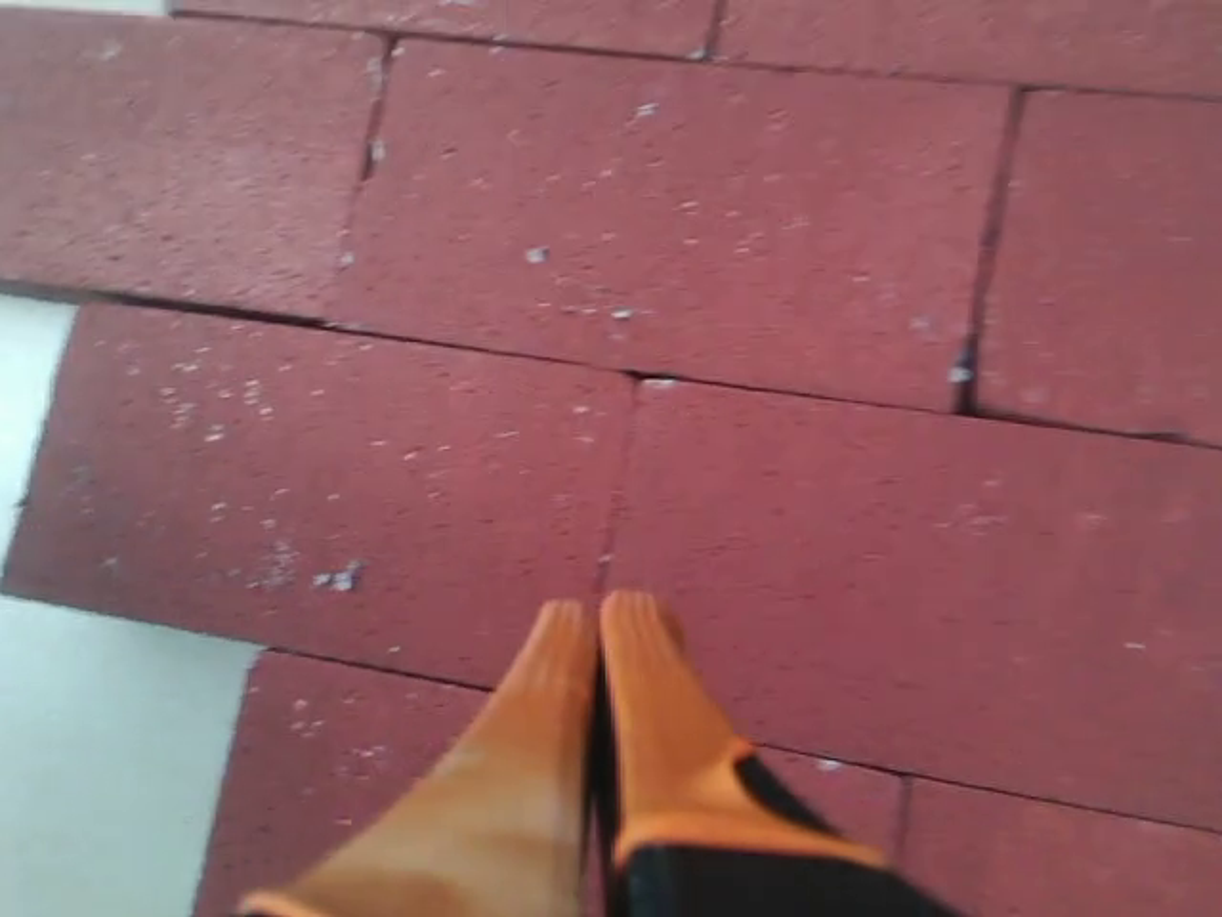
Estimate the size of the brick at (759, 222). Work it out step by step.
Actual span ≈ 22.9 cm
Edges: (376, 173), (974, 250)
Span in the image = √((974 - 376)² + (250 - 173)²) = 603 px
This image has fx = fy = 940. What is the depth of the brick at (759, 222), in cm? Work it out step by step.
Depth = focal length × actual span / span in the image = 940 × 22.9 / 603 = 35.7 cm
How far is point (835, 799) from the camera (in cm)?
31.4
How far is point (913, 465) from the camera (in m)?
0.33
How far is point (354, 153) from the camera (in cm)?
38.1
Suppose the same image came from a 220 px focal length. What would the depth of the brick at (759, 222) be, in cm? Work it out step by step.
Depth = focal length × actual span / span in the image = 220 × 22.9 / 603 = 8.4 cm
